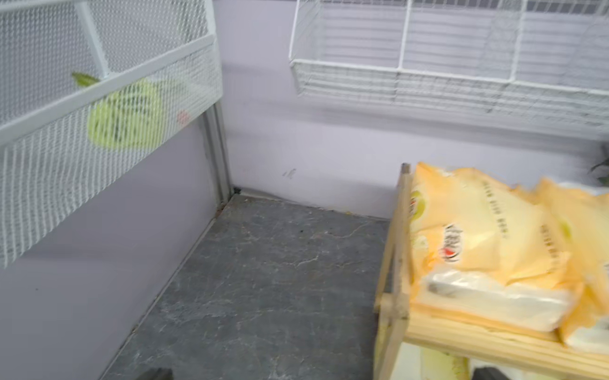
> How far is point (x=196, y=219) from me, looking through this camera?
I'd say 625mm.
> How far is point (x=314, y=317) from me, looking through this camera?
I'd say 453mm.
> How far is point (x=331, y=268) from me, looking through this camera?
I'd say 522mm.
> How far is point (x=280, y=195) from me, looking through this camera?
I'd say 693mm.
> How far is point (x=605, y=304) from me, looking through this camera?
I'd say 174mm.
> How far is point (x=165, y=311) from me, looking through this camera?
I'd say 465mm.
